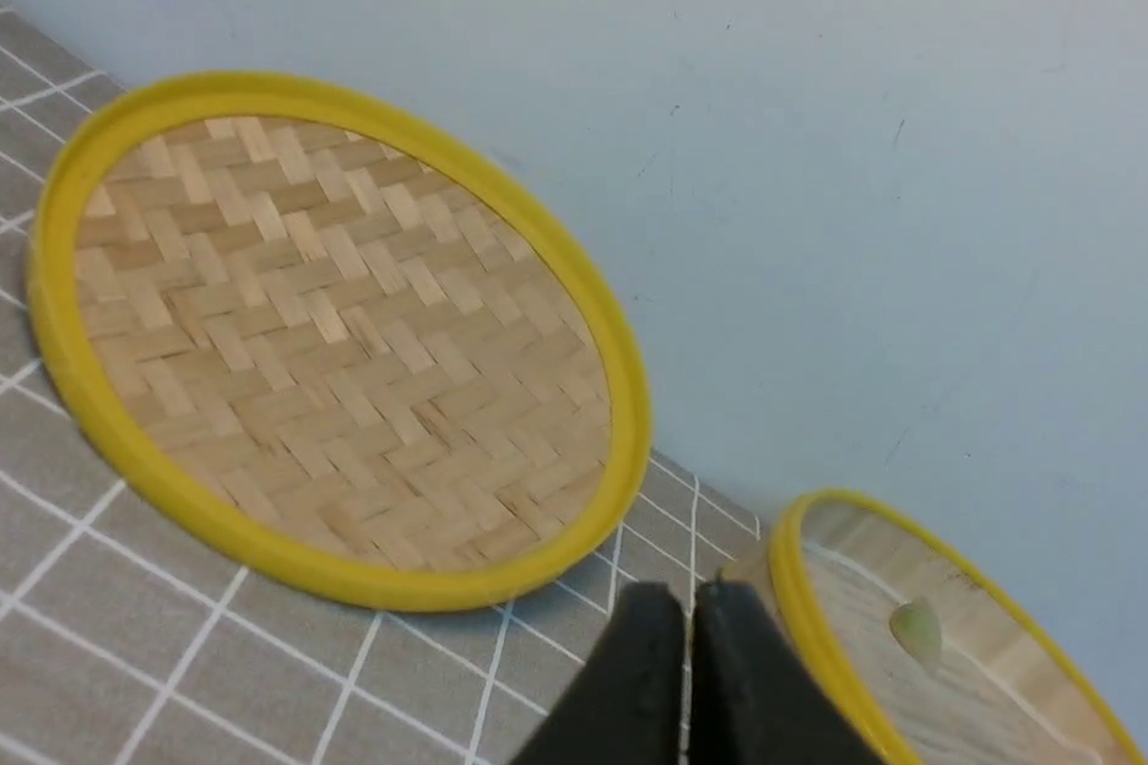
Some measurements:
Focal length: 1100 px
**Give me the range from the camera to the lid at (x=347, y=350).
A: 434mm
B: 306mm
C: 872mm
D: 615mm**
A

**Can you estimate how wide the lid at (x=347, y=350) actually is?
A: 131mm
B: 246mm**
B

